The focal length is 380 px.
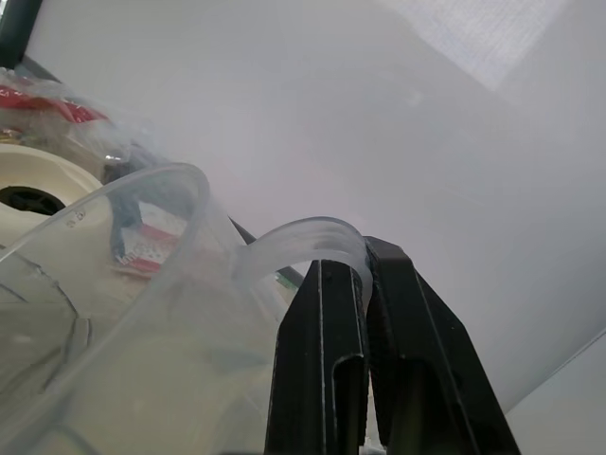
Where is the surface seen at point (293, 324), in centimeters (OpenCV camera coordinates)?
(-0.1, 1.8, 6.7)

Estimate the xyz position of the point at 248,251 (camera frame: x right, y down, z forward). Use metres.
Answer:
(-0.013, 0.007, 0.100)

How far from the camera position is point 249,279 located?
96 millimetres

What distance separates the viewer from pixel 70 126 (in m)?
0.497

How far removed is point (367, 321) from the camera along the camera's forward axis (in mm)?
76

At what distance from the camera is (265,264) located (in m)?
0.093

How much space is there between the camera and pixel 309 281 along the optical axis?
0.074 m

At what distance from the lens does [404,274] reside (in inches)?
2.95

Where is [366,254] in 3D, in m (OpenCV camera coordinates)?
(0.015, 0.006, 0.083)

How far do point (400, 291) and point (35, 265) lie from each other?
17.4 centimetres

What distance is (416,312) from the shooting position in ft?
0.217

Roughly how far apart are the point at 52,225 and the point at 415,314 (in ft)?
0.608

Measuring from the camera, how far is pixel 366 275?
3.04 inches

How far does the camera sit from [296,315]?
6.8cm
